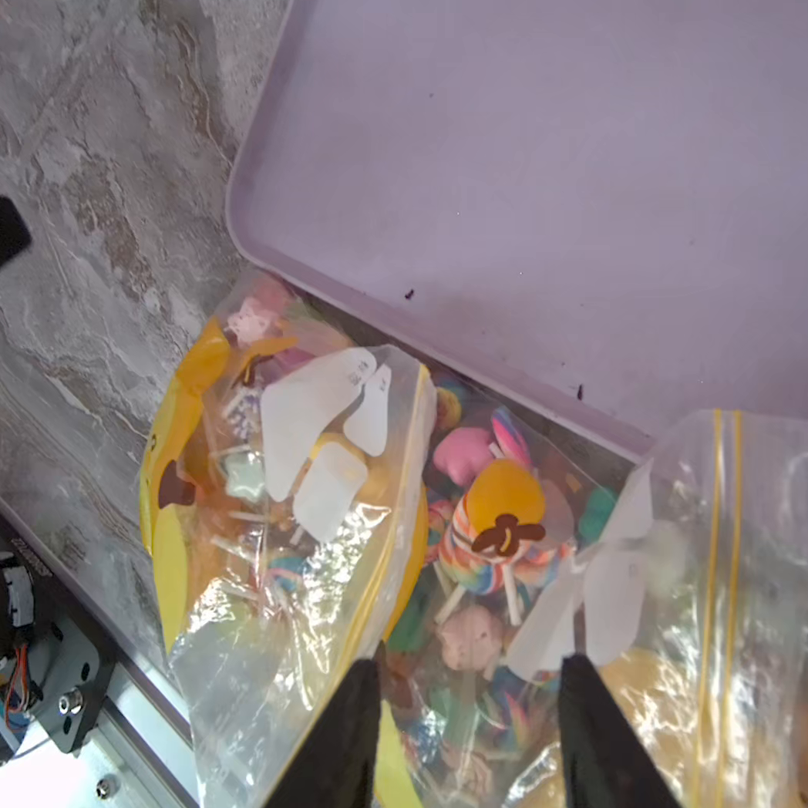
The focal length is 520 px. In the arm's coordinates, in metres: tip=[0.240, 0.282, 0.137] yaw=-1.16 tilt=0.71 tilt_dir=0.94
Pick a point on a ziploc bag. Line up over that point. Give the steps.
Ziploc bag: pixel (284, 457)
Spot straight below the gripper: (542, 613)
Gap right in the picture ≈ -0.086 m
Gap up in the picture ≈ 0.040 m
Picture right, in the arm's axes = (cos(yaw), sin(yaw)) = (cos(-1.16), sin(-1.16)) = (0.399, -0.917)
Picture up, in the arm's axes = (-sin(yaw), cos(yaw)) = (0.917, 0.399)
Move = gap right × picture right + gap up × picture up = -0.086 × (0.399, -0.917) + 0.040 × (0.917, 0.399) = (0.002, 0.095) m
Goal = tip + move = (0.240, 0.282) + (0.002, 0.095) = (0.242, 0.377) m
Length of the move = √(0.002² + 0.095²) = 0.095 m
Lined up already (within 0.02 m)? 0.095 ≥ 0.02, so no
